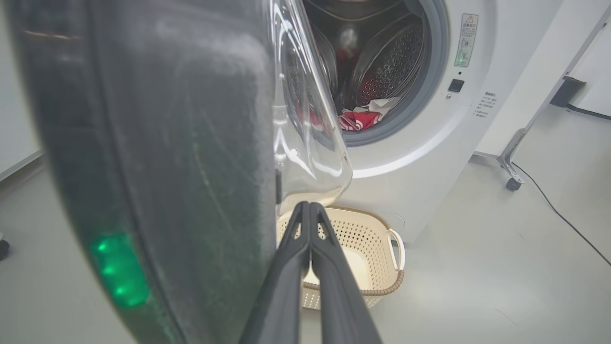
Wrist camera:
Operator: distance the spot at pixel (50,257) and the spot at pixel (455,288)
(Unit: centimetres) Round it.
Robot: 94 centimetres
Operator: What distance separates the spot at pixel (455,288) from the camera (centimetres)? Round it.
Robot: 63 centimetres
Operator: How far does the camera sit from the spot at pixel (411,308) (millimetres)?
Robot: 554 millimetres
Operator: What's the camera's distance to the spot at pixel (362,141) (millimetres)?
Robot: 484 millimetres
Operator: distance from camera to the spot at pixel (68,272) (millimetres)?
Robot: 412 millimetres
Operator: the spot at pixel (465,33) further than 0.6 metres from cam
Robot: no
